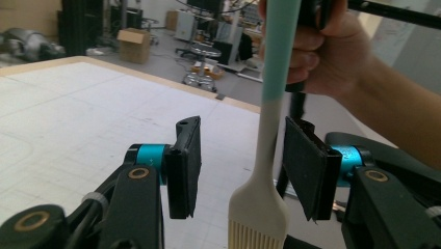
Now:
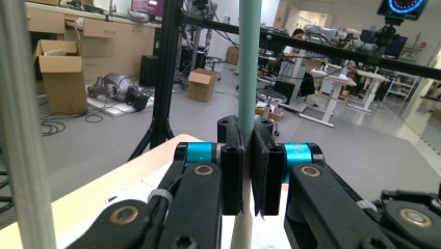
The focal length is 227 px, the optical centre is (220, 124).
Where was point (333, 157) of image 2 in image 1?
hidden
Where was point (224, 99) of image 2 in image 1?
[161, 61]
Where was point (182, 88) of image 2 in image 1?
[113, 51]
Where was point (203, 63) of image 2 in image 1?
[138, 25]
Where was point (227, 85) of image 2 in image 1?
[165, 49]
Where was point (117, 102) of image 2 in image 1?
[27, 62]
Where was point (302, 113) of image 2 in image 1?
[240, 73]
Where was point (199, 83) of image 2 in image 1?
[130, 43]
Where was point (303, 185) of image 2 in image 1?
on the gripper
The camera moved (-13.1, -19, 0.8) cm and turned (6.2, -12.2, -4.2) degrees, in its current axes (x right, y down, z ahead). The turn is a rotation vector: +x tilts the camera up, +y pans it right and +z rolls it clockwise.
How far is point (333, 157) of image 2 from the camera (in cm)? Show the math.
Same point in image 1: hidden, so can't triangulate
Estimated depth ≈ 228.2 cm
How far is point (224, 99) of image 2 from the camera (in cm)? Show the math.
Same point in image 1: (161, 61)
Lens distortion: small
Without the rotation = (161, 61) rotated by (-6.2, 12.2, 4.2) degrees = (215, 86)
Disparity in y = 86 − 99 = -13 px
Pixels from centre = 86 − 124 = -38 px
Depth = (focal length × move down − pixels from centre × move ahead) / disparity = (227 × (-19) − (-38) × 0.8) / (-13) = (-4313 − (-30.4)) / (-13) = -4282.6 / (-13) = 329.4 cm
